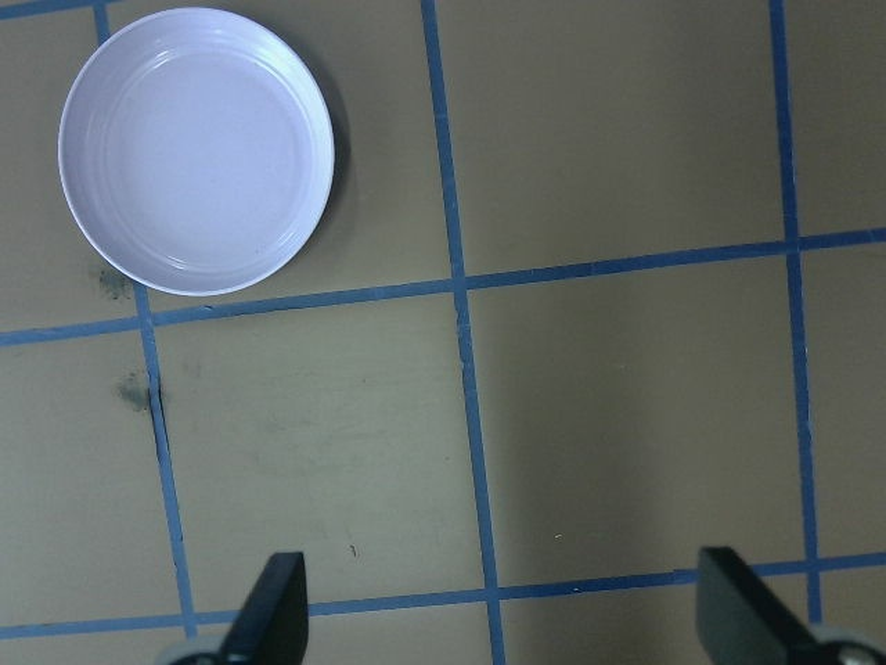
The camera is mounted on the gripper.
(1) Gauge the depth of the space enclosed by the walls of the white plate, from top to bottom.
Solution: ~22 millimeters
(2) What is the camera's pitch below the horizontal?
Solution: ~84°
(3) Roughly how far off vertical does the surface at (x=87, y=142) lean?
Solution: ~53°
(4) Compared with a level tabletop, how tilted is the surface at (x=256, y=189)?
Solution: ~1°
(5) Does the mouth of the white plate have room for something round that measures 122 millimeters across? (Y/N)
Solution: Y
